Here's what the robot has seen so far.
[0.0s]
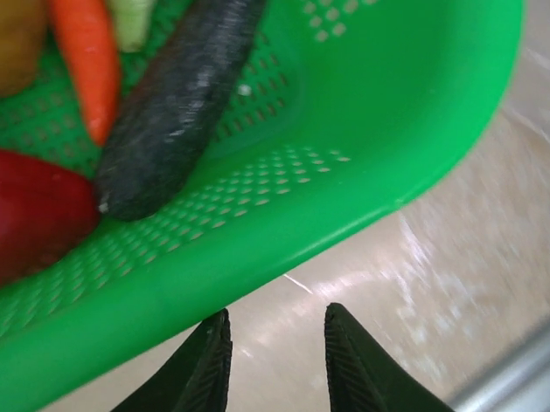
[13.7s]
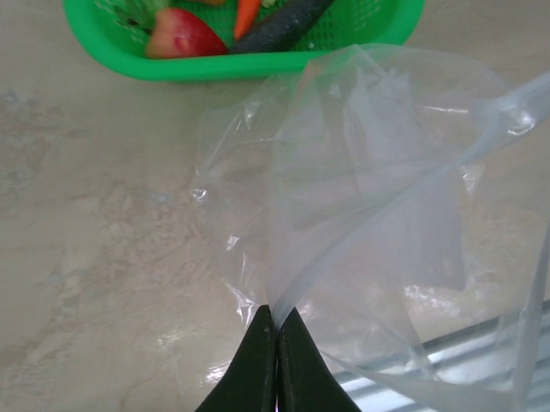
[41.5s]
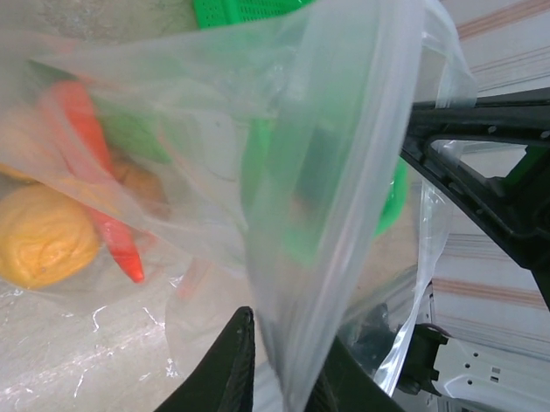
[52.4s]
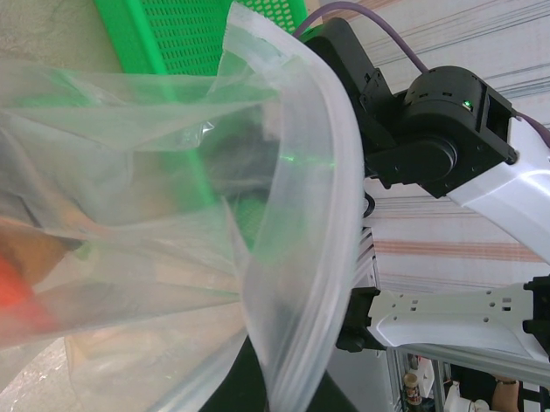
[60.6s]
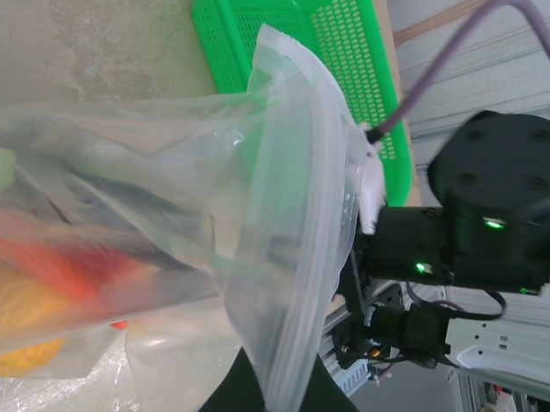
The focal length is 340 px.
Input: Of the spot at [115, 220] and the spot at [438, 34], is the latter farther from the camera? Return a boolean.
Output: true
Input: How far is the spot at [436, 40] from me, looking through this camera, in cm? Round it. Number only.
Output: 70
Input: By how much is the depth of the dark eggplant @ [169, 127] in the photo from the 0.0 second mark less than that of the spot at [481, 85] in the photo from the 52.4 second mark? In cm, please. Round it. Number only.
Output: 11
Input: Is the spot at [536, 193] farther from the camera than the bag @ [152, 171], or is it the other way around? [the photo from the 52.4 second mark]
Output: bag @ [152, 171]
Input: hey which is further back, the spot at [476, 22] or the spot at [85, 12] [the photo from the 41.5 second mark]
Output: spot at [476, 22]
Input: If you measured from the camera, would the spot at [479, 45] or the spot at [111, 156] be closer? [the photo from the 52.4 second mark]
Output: spot at [111, 156]
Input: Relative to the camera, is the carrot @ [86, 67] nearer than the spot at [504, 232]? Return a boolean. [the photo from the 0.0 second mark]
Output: true
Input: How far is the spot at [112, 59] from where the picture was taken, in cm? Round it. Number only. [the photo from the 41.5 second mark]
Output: 32
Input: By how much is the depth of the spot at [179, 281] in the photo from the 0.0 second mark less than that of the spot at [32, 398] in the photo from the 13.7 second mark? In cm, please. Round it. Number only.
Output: 23
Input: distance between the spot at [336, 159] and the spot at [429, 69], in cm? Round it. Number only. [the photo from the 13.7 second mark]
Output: 14
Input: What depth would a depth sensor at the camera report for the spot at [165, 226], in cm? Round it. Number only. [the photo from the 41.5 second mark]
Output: 35
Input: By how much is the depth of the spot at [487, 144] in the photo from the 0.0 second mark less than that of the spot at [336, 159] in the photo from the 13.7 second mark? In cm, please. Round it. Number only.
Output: 13
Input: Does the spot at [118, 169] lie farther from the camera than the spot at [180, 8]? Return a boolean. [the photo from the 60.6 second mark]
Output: false
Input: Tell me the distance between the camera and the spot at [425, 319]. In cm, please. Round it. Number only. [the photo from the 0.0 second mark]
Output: 20
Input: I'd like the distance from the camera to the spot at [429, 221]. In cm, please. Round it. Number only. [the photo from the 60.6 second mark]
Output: 23
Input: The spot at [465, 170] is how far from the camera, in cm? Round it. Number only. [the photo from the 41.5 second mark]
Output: 14
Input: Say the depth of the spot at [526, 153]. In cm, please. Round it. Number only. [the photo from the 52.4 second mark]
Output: 22
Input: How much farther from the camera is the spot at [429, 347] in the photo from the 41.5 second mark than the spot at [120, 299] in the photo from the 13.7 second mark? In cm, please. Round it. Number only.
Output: 14
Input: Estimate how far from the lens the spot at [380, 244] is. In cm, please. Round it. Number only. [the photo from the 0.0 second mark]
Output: 20
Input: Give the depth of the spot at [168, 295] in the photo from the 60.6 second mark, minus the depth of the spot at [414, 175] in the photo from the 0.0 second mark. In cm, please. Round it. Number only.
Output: 26
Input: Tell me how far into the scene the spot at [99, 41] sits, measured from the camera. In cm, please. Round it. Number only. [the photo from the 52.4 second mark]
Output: 33
